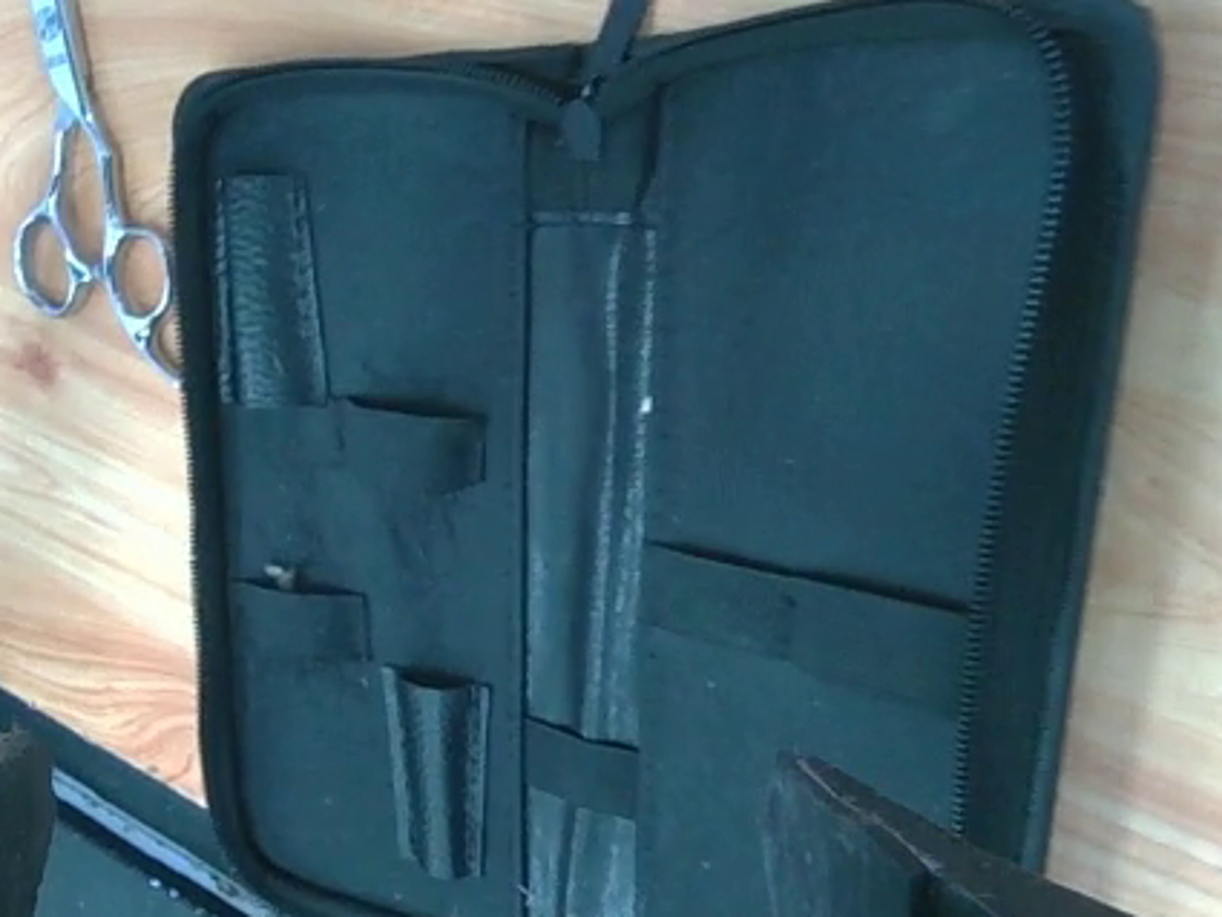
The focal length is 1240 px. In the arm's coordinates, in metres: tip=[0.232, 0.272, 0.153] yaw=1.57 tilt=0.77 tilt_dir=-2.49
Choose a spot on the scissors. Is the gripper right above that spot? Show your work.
Scissors: pixel (93, 268)
Where the gripper would land: (738, 558)
Gap right in the picture ≈ -0.191 m
Gap up in the picture ≈ 0.057 m
Picture right, in the arm's axes = (cos(yaw), sin(yaw)) = (cos(1.57), sin(1.57)) = (0.001, 1.000)
Picture up, in the arm's axes = (-sin(yaw), cos(yaw)) = (-1.000, 0.001)
Move = gap right × picture right + gap up × picture up = -0.191 × (0.001, 1.000) + 0.057 × (-1.000, 0.001) = (-0.057, -0.191) m
New position = tip + move = (0.232, 0.272) + (-0.057, -0.191) = (0.175, 0.081) m
Length of the move = √((-0.057)² + (-0.191)²) = 0.199 m
Lined up (within 0.02 m)? 0.199 ≥ 0.02, so no
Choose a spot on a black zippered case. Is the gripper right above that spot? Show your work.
Black zippered case: pixel (654, 303)
Where the gripper would land: (738, 558)
Gap right in the picture ≈ -0.022 m
Gap up in the picture ≈ 0.049 m
Picture right, in the arm's axes = (cos(yaw), sin(yaw)) = (cos(1.57), sin(1.57)) = (0.001, 1.000)
Picture up, in the arm's axes = (-sin(yaw), cos(yaw)) = (-1.000, 0.001)
Move = gap right × picture right + gap up × picture up = -0.022 × (0.001, 1.000) + 0.049 × (-1.000, 0.001) = (-0.049, -0.022) m
New position = tip + move = (0.232, 0.272) + (-0.049, -0.022) = (0.183, 0.250) m
Length of the move = √((-0.049)² + (-0.022)²) = 0.054 m
Lined up (within 0.02 m)? 0.054 ≥ 0.02, so no
